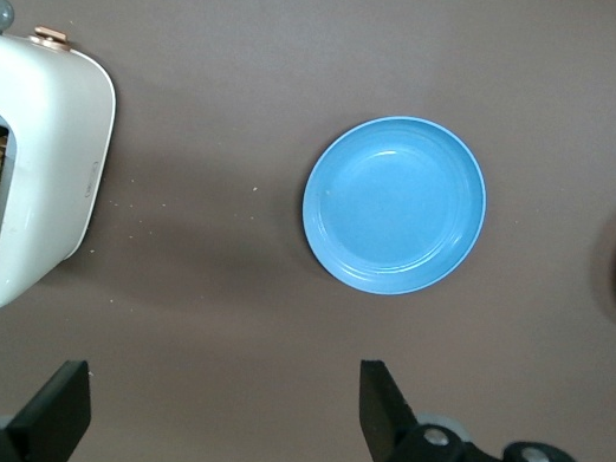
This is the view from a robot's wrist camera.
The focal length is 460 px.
For the white toaster to come late in a sideways sweep across the picture, which side should the sweep start on, left or right?
Options: right | left
Answer: right
Someone sees this photo reflected in a mirror. Which half, right or left, should they look at to find the white toaster?
Options: right | left
Answer: right
